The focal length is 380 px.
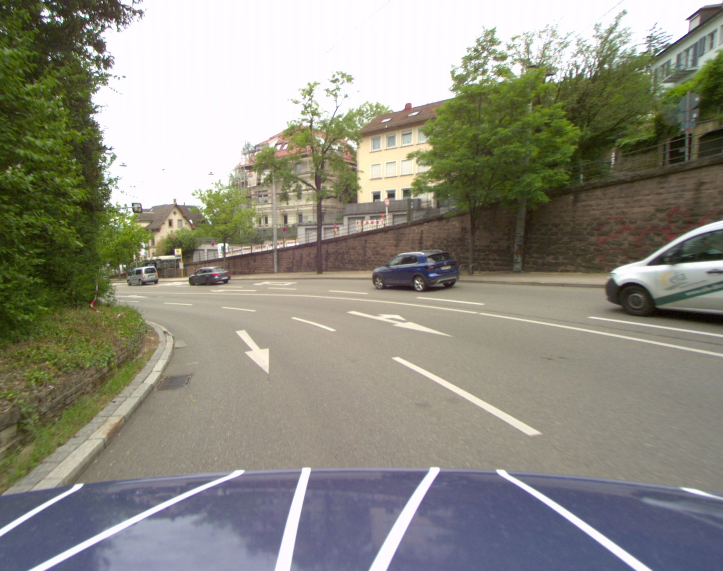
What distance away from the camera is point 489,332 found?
8291mm

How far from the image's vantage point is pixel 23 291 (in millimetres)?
4085

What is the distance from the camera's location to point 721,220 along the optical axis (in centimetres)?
1350

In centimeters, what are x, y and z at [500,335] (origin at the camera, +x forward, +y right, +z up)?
(791, 262, -96)

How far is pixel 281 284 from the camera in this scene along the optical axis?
25.3 meters

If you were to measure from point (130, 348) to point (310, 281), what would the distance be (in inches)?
735

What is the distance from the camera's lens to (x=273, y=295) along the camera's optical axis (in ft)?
64.6

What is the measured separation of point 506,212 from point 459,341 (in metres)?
14.9

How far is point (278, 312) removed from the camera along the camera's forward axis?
14.0 metres

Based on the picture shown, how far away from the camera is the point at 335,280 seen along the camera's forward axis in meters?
24.8

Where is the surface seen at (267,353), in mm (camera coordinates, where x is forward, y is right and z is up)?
(7858, -2052, -1435)

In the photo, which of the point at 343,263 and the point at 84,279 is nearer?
the point at 84,279

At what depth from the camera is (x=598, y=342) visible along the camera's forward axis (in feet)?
23.0

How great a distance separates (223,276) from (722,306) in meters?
27.3

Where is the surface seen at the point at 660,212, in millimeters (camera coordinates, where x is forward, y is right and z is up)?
(14946, 10218, 2570)

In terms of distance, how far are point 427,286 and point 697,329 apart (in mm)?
8334

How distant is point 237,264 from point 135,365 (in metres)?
32.8

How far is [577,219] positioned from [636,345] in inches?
488

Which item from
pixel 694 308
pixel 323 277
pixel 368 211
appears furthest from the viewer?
pixel 368 211

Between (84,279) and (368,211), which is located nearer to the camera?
(84,279)

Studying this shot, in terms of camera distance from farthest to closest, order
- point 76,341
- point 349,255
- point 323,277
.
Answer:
point 349,255, point 323,277, point 76,341

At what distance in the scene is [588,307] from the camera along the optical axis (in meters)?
10.1

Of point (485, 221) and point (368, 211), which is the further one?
point (368, 211)
